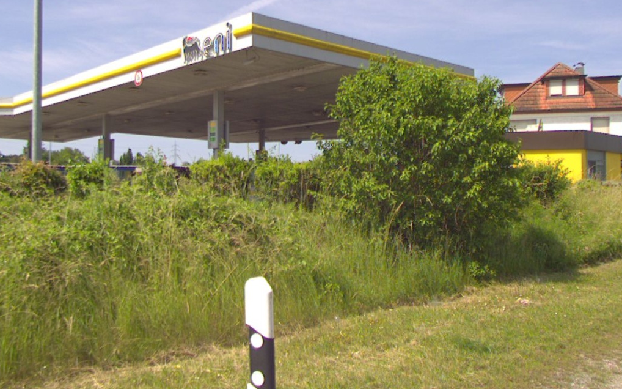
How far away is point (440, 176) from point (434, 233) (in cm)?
100

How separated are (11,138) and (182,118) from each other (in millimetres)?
17861

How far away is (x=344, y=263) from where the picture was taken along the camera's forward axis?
7.91 metres

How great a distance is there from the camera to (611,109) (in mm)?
42667

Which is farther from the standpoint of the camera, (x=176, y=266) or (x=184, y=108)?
(x=184, y=108)

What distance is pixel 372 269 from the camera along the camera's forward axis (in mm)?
8399

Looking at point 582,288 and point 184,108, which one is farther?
point 184,108

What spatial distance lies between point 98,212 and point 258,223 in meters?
1.92

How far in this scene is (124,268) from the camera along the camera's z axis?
19.6 ft

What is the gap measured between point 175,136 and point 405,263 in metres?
37.8

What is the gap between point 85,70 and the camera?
25.2m

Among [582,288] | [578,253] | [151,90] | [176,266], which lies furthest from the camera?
[151,90]

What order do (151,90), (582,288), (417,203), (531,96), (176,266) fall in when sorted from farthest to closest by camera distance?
1. (531,96)
2. (151,90)
3. (417,203)
4. (582,288)
5. (176,266)

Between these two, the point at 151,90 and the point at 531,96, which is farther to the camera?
the point at 531,96

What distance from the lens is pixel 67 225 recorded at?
6.19 m

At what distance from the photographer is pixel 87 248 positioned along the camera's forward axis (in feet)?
20.3

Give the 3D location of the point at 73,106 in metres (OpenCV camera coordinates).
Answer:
(-12.06, -4.29, 29.68)

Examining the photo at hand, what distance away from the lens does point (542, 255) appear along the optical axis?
10.9m

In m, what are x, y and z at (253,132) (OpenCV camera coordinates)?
(-4.12, -4.26, 42.85)

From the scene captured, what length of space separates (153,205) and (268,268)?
1.56 metres

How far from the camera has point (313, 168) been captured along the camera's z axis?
35.7 ft

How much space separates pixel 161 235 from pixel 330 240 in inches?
118

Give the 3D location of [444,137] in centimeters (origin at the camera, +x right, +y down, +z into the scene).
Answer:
(198, -83, 932)
